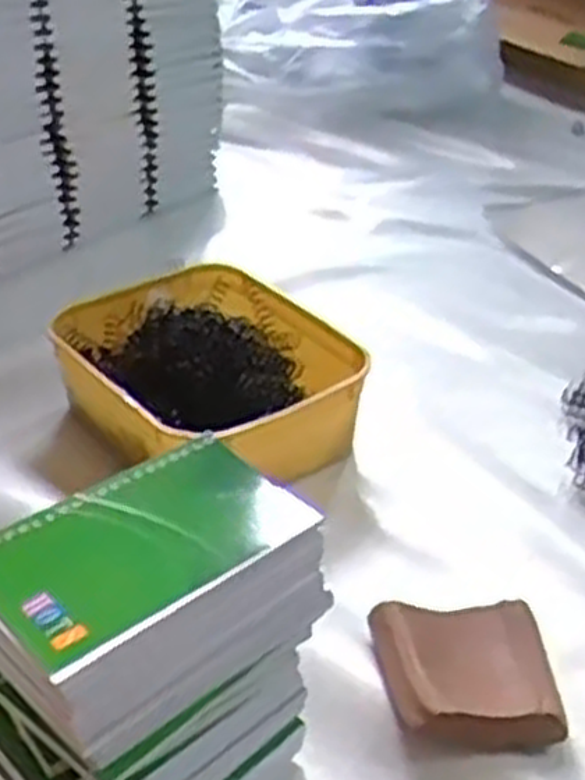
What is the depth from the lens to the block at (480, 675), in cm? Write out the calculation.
Edge pixels: (380, 674), (553, 674)
Actual span across the view ≈ 8.6 cm
Span in pixels = 553 − 380 = 173 px
Focal length ≈ 1070 px
Depth = focal length × actual span ÷ span in pixels = 1070 × 8.6 ÷ 173 = 53.2 cm
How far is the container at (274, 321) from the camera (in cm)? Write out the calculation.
Edge pixels: (49, 327), (370, 370)
Actual span across the view ≈ 21.8 cm
Span in pixels = √((370 − 49)² + (370 − 327)²) = 324 px
Depth = focal length × actual span ÷ span in pixels = 1070 × 21.8 ÷ 324 = 72.0 cm
